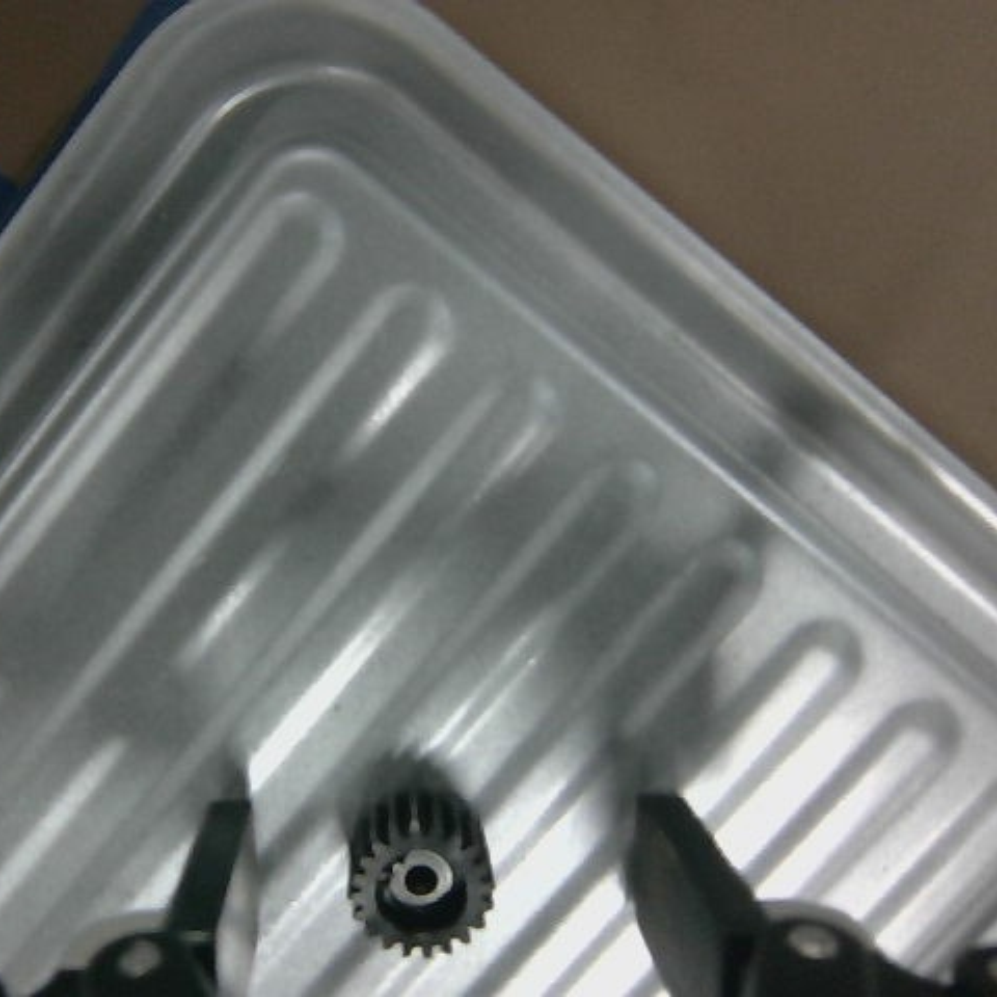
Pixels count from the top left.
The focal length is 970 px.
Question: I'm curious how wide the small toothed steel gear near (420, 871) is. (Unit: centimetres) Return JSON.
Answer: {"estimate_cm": 2.0}

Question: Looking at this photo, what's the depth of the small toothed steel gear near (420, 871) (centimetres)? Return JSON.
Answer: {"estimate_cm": 14.0}

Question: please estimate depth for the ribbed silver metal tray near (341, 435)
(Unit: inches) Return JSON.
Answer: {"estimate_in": 5.5}

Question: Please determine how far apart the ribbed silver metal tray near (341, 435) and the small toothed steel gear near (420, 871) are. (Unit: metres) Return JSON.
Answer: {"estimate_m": 0.064}

